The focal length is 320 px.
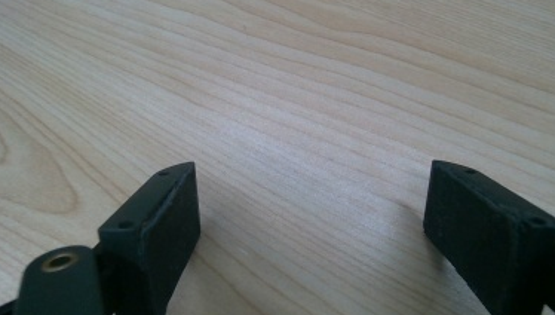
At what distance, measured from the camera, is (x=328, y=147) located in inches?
4.66

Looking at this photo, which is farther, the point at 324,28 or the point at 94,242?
the point at 324,28

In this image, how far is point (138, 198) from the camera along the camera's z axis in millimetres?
69

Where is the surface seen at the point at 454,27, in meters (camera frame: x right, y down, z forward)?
(0.084, -0.062, 0.150)

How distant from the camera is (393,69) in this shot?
13.8 centimetres

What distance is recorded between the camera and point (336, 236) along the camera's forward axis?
0.335 ft

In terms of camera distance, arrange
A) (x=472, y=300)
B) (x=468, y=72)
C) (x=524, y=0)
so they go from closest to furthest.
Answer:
1. (x=472, y=300)
2. (x=468, y=72)
3. (x=524, y=0)

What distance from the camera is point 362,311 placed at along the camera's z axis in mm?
91

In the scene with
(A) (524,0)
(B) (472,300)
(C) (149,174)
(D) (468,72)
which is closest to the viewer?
(B) (472,300)

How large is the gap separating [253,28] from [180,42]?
0.034 meters

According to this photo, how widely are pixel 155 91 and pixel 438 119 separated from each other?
114mm

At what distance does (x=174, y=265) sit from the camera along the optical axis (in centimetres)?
7.3

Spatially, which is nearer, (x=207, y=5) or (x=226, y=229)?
(x=226, y=229)

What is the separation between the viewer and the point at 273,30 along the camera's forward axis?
151mm

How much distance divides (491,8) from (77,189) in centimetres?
20.0

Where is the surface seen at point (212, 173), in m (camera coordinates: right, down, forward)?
(-0.023, 0.005, 0.114)

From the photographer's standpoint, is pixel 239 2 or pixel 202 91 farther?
pixel 239 2

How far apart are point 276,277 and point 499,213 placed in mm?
61

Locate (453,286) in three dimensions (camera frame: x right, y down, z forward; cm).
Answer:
(5.2, 3.8, 9.4)

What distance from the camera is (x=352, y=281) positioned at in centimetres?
9.5

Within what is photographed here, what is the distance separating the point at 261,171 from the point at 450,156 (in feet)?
0.225

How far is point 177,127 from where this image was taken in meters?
0.124

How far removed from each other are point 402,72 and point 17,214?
0.153 meters
